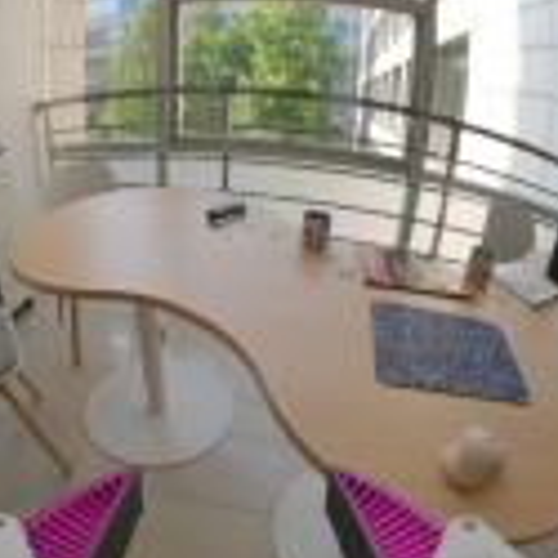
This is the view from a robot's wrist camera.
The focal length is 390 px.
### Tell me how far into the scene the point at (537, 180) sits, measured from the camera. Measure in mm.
About 2073 mm

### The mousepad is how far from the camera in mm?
About 647 mm

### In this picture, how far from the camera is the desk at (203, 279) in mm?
About 815 mm

